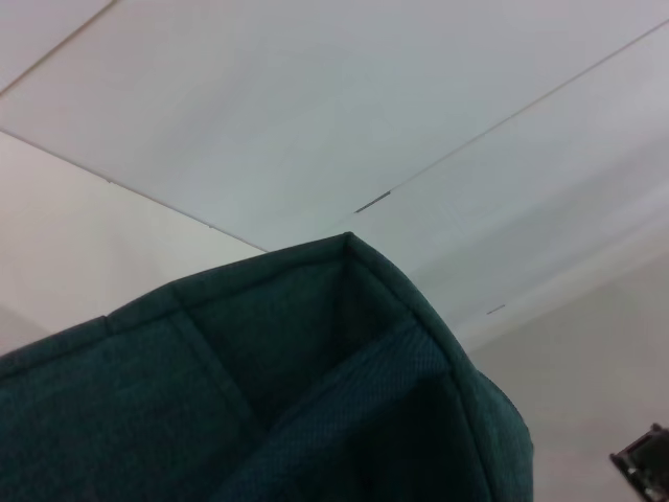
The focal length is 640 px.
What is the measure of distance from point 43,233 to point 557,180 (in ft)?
2.143

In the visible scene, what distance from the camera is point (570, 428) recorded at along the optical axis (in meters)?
1.650

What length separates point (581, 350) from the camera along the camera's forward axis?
5.385 feet

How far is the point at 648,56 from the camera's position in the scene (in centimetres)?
63.3

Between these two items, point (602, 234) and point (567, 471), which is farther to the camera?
point (567, 471)

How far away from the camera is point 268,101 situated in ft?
1.515

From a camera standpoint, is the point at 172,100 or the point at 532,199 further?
the point at 532,199

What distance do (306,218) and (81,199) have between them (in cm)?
25.6

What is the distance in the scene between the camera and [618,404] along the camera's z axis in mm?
1620

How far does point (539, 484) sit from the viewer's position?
1.668 metres

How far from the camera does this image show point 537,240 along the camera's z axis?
3.362 ft

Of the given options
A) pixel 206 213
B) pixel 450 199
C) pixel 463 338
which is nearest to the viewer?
pixel 206 213

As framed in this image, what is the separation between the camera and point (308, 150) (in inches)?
21.11

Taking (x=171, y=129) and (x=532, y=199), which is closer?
(x=171, y=129)

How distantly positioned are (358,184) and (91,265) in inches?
11.57

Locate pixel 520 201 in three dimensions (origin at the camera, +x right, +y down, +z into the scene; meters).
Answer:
(0.252, -0.069, 0.839)

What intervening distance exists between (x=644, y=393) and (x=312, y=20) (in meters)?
1.520

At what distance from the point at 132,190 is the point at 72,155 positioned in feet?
0.214

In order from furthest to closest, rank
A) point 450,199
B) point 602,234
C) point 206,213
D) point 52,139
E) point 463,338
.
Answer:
point 463,338 > point 602,234 > point 450,199 > point 206,213 > point 52,139

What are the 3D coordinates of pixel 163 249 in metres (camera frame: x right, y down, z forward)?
(-0.126, -0.004, 0.488)

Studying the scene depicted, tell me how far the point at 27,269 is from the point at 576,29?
0.462 meters

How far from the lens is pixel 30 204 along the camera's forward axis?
378 millimetres

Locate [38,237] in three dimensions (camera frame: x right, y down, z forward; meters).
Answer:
(-0.166, -0.009, 0.368)
